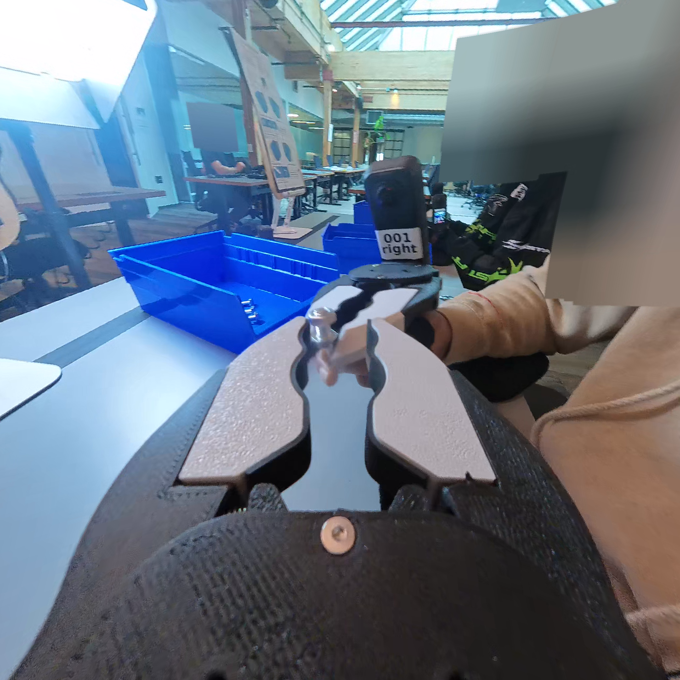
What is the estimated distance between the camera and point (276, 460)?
0.067 meters

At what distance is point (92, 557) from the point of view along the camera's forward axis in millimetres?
50

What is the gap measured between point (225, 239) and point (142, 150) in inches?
232.86

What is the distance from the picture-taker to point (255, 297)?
55.3 centimetres

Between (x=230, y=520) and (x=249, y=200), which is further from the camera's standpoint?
(x=249, y=200)

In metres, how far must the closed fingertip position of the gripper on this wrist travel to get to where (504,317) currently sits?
0.272

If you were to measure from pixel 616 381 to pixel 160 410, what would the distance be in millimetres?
420

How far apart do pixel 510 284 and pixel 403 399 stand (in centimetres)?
35.6

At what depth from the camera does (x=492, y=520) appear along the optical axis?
0.056 m

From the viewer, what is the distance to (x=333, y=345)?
0.160 meters

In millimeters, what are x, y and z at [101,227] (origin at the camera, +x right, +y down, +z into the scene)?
(-2628, -1243, 3143)

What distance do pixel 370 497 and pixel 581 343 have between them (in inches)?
11.80

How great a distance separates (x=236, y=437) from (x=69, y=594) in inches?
1.38

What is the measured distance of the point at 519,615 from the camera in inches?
1.63

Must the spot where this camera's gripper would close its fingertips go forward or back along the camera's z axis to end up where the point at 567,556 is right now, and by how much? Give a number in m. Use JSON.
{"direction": "back", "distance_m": 0.094}

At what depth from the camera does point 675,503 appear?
0.168 metres

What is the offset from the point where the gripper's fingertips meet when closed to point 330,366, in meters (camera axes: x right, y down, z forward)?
(-0.005, 0.023, 0.012)

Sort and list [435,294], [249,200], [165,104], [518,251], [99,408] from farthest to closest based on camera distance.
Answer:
[165,104] → [249,200] → [518,251] → [99,408] → [435,294]

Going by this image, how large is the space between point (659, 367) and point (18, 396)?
58.9 centimetres

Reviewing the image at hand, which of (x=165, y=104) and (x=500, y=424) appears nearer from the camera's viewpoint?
(x=500, y=424)

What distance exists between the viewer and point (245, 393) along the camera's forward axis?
0.084 metres

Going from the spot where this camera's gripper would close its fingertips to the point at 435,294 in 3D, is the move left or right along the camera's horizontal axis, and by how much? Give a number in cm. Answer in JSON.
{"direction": "right", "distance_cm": 6.7}

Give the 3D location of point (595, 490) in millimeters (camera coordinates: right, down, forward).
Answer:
(183, 108, 204)

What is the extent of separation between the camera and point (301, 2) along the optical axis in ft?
16.035

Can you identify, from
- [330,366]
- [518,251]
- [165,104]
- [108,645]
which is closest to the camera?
[108,645]

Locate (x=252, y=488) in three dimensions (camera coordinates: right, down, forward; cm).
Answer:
(-1.9, 3.3, 6.3)

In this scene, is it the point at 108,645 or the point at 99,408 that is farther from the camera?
the point at 99,408
